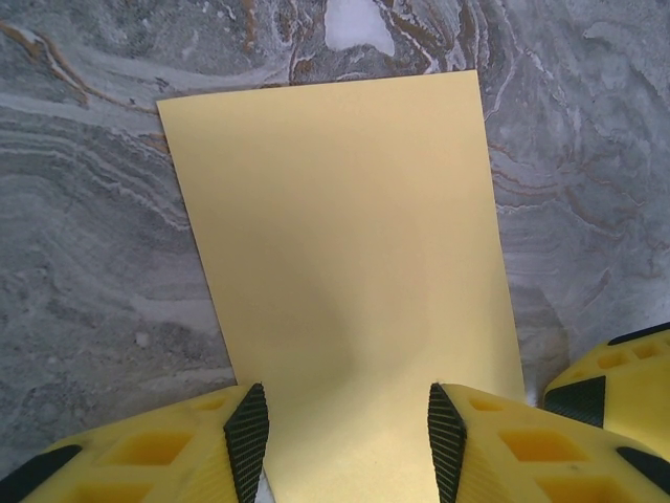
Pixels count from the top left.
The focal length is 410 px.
1. What's the distance from my viewpoint to the spot at pixel (362, 109)?
About 10.5 centimeters.
2. In this photo, does the spot at pixel (558, 425) lie less than 10 centimeters from the point the shot was taken from?
yes
3. Compute the depth of the spot at pixel (588, 392) in camera coordinates.
Somewhere near 14.7 centimeters.
4. Determine the distance from the spot at pixel (475, 439) to the spot at pixel (198, 424).
~4.6 centimeters
